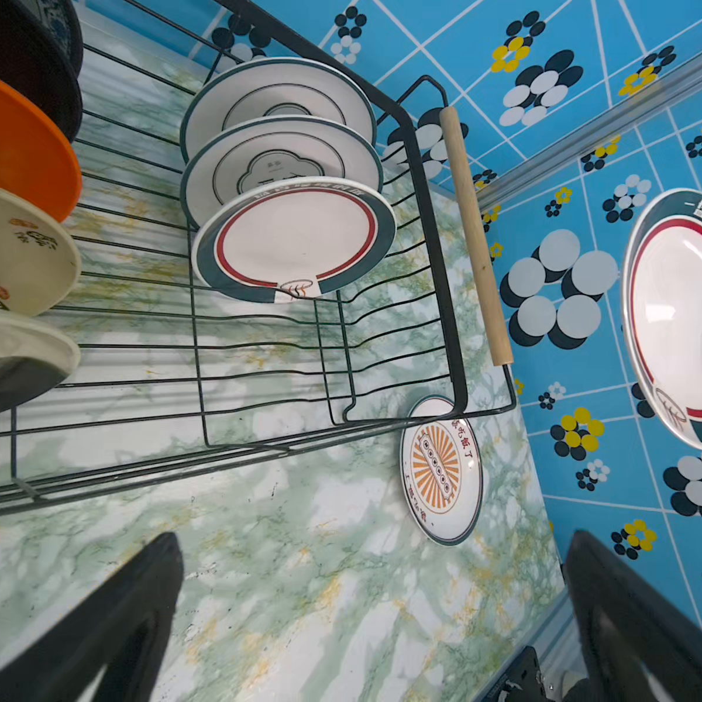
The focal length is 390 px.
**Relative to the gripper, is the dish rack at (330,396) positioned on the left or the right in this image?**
Left.

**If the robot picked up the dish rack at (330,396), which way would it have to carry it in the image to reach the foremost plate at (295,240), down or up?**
Up.

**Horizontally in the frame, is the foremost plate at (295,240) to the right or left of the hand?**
Left.

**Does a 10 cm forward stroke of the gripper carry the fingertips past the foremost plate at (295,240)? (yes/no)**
No.

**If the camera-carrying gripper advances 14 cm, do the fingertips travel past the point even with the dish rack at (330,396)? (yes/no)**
No.

